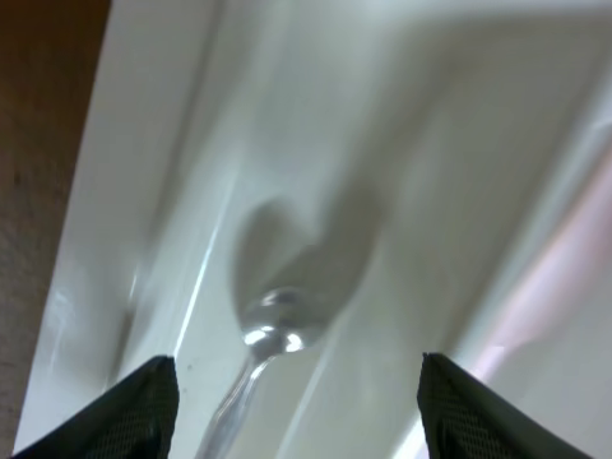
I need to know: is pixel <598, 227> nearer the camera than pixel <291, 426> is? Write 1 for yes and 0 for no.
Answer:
1
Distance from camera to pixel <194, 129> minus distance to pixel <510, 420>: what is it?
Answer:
That's about 60 millimetres.
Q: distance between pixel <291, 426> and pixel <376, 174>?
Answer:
101 millimetres or so.
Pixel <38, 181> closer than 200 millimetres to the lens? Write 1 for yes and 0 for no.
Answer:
1
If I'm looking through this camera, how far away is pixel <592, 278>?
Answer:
Approximately 140 millimetres.
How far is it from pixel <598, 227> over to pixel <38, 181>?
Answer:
179 millimetres
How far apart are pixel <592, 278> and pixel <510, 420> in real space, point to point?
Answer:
roughly 101 millimetres
